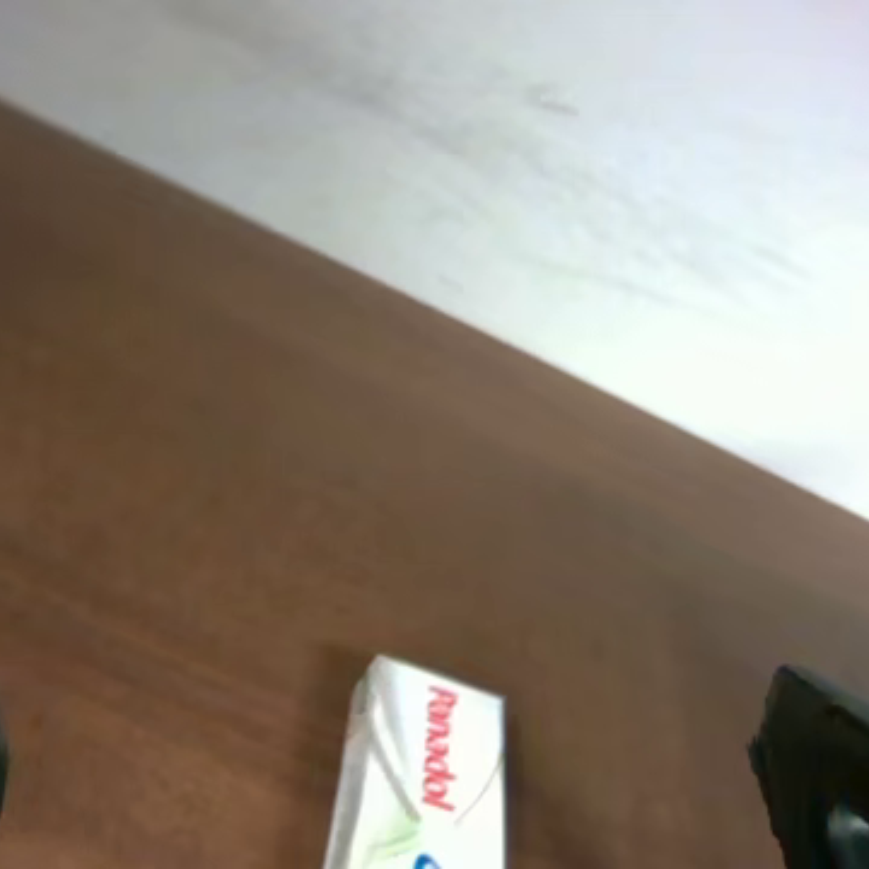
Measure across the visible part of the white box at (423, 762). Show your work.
Real size: about 5.5 cm
Edges: (343, 762), (503, 762)
Size in pixels = 503 - 343 = 160 px
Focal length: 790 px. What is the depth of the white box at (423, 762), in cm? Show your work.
Depth = focal length * real size / size in pixels = 790 * 5.5 / 160 = 27.2 cm
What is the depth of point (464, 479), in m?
0.449
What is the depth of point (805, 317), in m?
0.560
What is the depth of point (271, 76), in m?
0.568
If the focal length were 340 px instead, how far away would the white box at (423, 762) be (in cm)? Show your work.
Depth = focal length * real size / size in pixels = 340 * 5.5 / 160 = 11.7 cm
